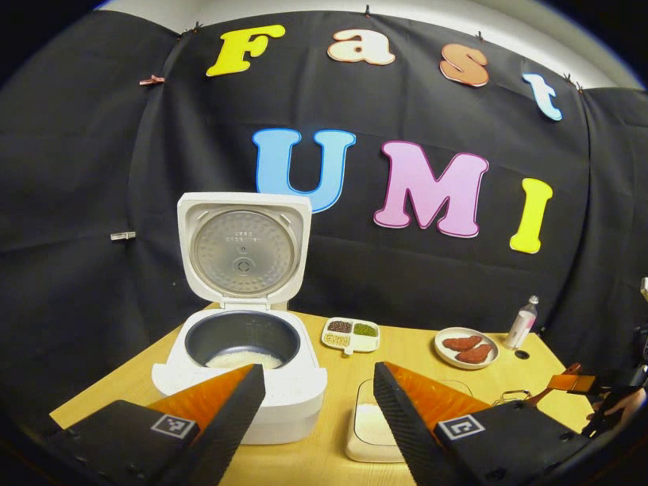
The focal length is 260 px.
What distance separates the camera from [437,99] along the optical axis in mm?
631

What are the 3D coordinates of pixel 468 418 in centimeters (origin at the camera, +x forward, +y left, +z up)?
(6.2, -5.6, -7.5)

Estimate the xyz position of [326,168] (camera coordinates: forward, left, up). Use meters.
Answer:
(0.731, -0.009, 0.253)

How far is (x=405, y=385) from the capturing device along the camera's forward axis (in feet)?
0.353

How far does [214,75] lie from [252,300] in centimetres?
92.4

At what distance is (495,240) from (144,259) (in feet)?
4.002

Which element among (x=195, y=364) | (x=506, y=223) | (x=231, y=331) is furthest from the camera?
(x=506, y=223)

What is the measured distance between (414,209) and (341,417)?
635 millimetres

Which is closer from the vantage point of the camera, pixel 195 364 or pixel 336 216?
pixel 195 364

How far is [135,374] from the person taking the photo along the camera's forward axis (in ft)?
1.151

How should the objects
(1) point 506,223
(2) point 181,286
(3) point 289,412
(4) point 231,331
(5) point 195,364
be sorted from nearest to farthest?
(3) point 289,412 < (5) point 195,364 < (4) point 231,331 < (1) point 506,223 < (2) point 181,286

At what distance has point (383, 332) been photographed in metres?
0.685

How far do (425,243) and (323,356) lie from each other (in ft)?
1.532

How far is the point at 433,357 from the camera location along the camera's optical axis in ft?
1.791

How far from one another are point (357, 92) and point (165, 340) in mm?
982

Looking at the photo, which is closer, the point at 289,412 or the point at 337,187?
the point at 289,412

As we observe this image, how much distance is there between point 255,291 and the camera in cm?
47.7

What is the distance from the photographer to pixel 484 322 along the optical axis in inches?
28.06

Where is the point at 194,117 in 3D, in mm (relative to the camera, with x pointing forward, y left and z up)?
(720, 455, 515)

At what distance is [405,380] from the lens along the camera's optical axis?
11.3 cm

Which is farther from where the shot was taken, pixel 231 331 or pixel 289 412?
pixel 231 331

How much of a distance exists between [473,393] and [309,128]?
0.910m

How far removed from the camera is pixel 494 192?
651 mm
